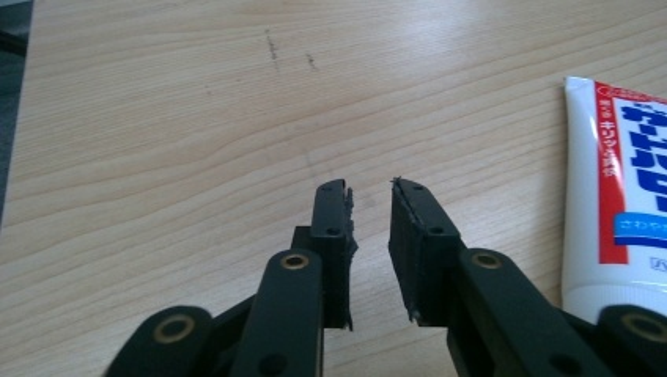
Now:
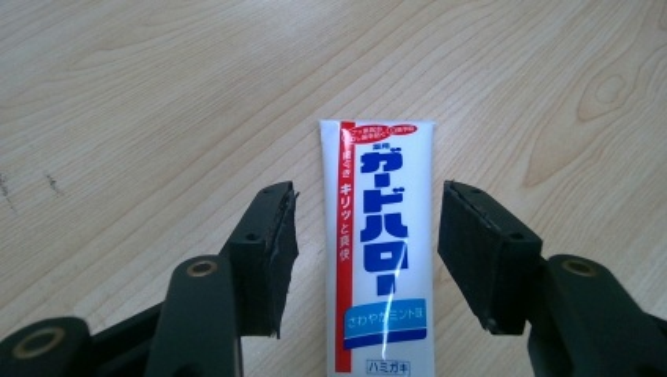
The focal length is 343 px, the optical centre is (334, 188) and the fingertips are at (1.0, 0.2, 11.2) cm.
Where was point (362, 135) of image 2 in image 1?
[620, 94]
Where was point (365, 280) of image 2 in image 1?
[641, 195]
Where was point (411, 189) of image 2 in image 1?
out of view
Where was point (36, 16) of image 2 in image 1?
out of view
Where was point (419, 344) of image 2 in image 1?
out of view
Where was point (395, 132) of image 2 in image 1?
[657, 101]
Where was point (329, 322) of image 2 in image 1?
[581, 222]
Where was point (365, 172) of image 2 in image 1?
[628, 119]
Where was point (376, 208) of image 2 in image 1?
[645, 147]
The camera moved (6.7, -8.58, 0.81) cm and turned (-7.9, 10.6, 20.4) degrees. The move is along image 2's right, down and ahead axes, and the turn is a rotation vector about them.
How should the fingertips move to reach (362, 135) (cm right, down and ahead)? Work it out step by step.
In image 1: (620, 94)
Lens distortion: small
With the camera's turn undone = (620, 94) rotated by (7.9, -10.6, -20.4) degrees = (487, -24)
Parallax in y = -24 - 135 = -159 px
Pixels from centre = -24 - 188 = -212 px
Depth = (focal length · move down - pixels from centre · move ahead) / parallax = (343 · (-8.58) - (-212) · 0.81) / (-159) = (-2942.94 - (-171.72)) / (-159) = -2771.22 / (-159) = 17.4 cm
Right of the camera = (x - centre x) · depth / focal length = (362 - 334) · 17.4 / 343 = 1.4 cm
Down from the camera = (y - centre y) · depth / focal length = (135 - 188) · 17.4 / 343 = -2.7 cm
Offset = (right, down, depth) - fingertips = (1.4, -2.7, 17.4) - (1.0, 0.2, 11.2) = (0.4, -2.9, 6.2) cm
Would the fingertips close on that exact spot? no
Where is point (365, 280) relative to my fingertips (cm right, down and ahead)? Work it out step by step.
In image 1: (641, 195)
Lens distortion: small
With the camera's turn undone = (641, 195) rotated by (7.9, -10.6, -20.4) degrees = (527, 64)
Parallax in y = 64 - 280 = -216 px
Pixels from centre = 64 - 188 = -124 px
Depth = (focal length · move down - pixels from centre · move ahead) / parallax = (343 · (-8.58) - (-124) · 0.81) / (-216) = (-2942.94 - (-100.44)) / (-216) = -2842.5 / (-216) = 13.2 cm
Right of the camera = (x - centre x) · depth / focal length = (365 - 334) · 13.2 / 343 = 1.2 cm
Down from the camera = (y - centre y) · depth / focal length = (280 - 188) · 13.2 / 343 = 3.5 cm
Offset = (right, down, depth) - fingertips = (1.2, 3.5, 13.2) - (1.0, 0.2, 11.2) = (0.2, 3.3, 2.0) cm
Would the fingertips close on that exact spot? no
